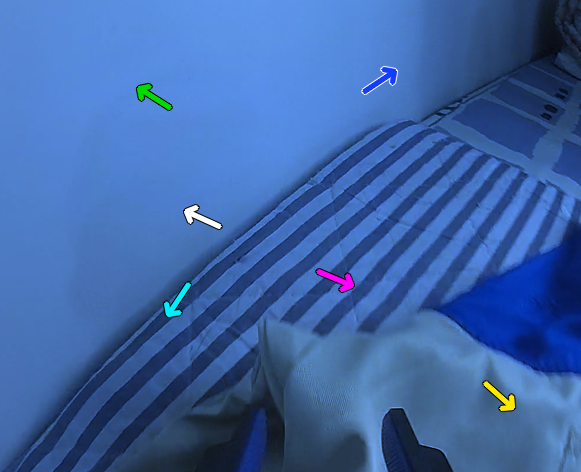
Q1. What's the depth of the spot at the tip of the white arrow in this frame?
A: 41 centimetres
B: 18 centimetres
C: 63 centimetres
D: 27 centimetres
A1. D

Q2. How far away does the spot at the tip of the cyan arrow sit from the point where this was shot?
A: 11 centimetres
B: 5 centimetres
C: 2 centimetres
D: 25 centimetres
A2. D

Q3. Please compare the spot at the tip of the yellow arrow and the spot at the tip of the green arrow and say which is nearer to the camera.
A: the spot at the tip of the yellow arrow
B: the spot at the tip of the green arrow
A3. A

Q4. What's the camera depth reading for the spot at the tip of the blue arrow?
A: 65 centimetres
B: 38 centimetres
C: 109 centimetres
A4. B

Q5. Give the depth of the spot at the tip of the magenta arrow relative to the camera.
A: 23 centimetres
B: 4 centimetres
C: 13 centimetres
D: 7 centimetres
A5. A

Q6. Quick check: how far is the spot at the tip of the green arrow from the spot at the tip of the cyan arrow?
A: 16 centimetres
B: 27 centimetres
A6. A

